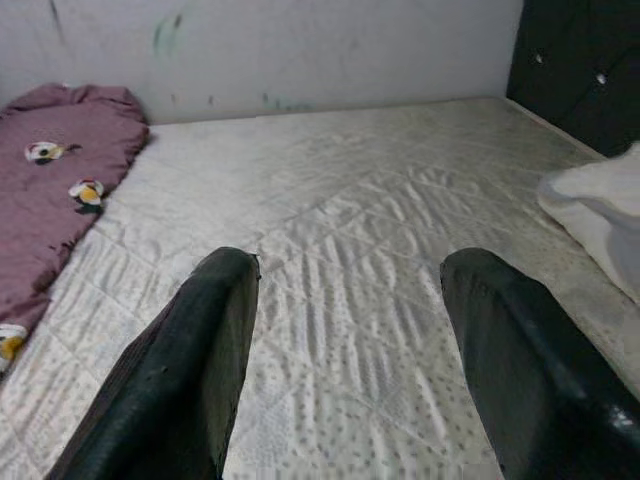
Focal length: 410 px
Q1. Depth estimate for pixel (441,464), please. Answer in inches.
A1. approx. 17.3 inches

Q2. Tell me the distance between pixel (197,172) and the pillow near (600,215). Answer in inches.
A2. approx. 34.3 inches

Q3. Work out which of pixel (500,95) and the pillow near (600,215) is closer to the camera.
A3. the pillow near (600,215)

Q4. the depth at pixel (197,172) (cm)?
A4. approx. 104.6 centimetres

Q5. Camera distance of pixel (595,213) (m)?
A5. approx. 0.667 metres

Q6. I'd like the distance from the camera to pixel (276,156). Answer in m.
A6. approx. 1.099 metres

